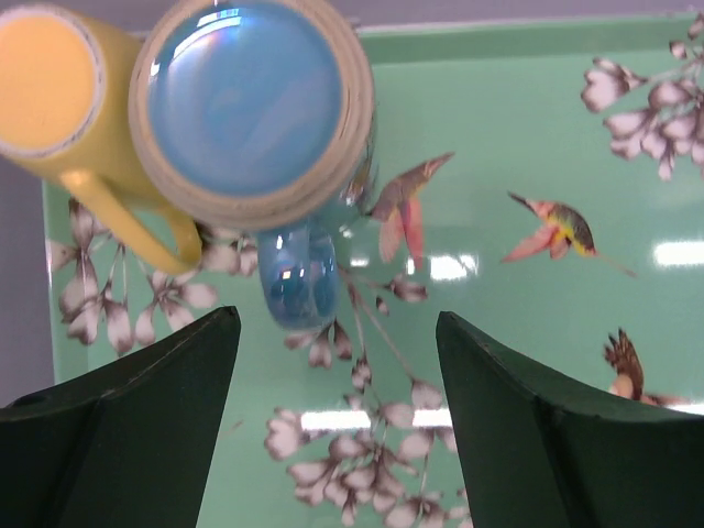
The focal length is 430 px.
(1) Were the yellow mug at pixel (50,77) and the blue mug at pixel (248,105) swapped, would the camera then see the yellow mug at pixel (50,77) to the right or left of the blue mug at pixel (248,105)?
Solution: right
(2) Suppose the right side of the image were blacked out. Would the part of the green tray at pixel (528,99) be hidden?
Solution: yes
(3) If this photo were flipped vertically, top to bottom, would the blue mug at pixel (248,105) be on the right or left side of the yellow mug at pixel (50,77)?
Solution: right
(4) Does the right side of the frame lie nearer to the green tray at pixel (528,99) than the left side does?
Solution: yes
